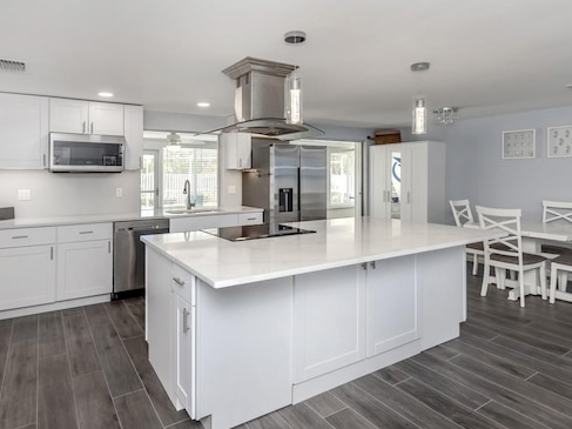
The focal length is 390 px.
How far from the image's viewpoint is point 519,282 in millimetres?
3968

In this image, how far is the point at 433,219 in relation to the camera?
20.7 ft

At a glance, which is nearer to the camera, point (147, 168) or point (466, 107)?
point (466, 107)

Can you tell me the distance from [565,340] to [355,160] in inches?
182

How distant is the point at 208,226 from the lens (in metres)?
4.93

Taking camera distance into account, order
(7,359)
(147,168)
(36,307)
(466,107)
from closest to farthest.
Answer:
1. (7,359)
2. (36,307)
3. (466,107)
4. (147,168)

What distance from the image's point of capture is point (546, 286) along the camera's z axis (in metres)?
4.62

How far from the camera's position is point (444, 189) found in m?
6.42

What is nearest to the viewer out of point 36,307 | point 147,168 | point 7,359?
point 7,359

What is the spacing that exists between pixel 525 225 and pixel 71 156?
17.0 ft

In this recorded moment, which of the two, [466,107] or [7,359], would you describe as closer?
[7,359]

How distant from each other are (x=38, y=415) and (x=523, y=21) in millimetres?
3531

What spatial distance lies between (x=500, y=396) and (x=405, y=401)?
1.90ft

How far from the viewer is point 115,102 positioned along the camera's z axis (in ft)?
14.9

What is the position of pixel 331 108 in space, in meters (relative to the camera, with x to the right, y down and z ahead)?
(0.59, -1.34, 4.96)

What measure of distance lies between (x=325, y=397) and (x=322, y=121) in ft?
15.2

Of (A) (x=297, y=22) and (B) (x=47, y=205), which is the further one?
(B) (x=47, y=205)

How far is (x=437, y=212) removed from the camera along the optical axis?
6.31 metres

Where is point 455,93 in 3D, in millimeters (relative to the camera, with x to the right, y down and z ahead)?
(1765, -1261, 4021)

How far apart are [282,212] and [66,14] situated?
152 inches

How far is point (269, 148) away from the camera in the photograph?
5.52m

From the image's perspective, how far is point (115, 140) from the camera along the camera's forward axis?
4434mm

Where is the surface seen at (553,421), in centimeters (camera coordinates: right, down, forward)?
(144, 111, 206)
